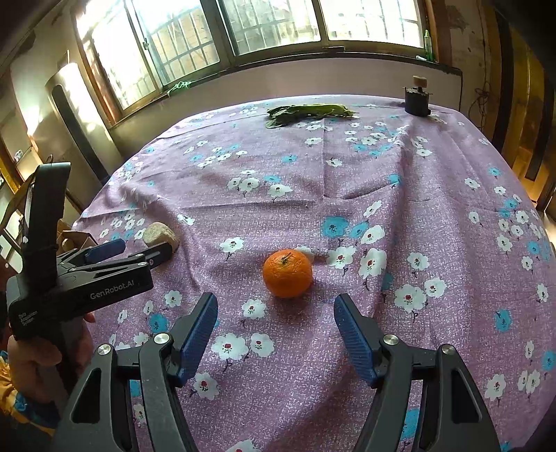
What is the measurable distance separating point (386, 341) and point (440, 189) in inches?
8.12

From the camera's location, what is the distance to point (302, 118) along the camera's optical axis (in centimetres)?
38.1

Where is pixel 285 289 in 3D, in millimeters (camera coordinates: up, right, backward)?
(-34, 7, -147)

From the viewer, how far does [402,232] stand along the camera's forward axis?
0.563 ft

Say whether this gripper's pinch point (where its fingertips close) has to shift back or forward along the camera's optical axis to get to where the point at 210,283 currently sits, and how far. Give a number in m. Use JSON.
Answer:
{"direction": "forward", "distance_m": 0.053}

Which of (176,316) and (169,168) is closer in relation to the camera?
(176,316)

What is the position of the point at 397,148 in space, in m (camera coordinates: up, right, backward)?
(0.118, 0.159, -0.225)

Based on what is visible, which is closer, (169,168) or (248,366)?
(248,366)

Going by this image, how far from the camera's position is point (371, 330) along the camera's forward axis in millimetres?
79

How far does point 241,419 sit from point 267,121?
0.492 m

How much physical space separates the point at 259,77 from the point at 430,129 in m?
1.060

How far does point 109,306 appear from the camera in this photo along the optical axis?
19.1 cm

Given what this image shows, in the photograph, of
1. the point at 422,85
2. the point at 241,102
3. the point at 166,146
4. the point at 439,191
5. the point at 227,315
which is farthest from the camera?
the point at 241,102

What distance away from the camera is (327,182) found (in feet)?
0.754

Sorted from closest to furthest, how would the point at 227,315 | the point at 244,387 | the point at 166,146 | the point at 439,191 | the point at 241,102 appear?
1. the point at 244,387
2. the point at 227,315
3. the point at 439,191
4. the point at 166,146
5. the point at 241,102

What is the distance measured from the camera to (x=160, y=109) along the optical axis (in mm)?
1233

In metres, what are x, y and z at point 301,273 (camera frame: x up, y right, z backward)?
(-0.023, 0.018, -0.146)

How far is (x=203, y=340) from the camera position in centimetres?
8.9

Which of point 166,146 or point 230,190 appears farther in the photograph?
point 166,146

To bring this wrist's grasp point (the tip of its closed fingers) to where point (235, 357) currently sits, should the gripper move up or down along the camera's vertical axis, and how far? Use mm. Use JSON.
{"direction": "down", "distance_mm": 49}

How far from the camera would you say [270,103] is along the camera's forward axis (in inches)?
19.93

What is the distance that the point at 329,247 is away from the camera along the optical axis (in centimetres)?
17.8

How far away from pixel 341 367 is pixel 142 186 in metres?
0.422

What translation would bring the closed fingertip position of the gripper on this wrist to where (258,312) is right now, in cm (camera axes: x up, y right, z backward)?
(-1.9, -1.4, -2.7)

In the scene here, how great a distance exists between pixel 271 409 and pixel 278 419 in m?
0.028

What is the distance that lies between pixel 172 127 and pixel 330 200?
0.664 meters

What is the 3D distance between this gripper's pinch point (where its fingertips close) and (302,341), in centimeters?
3.9
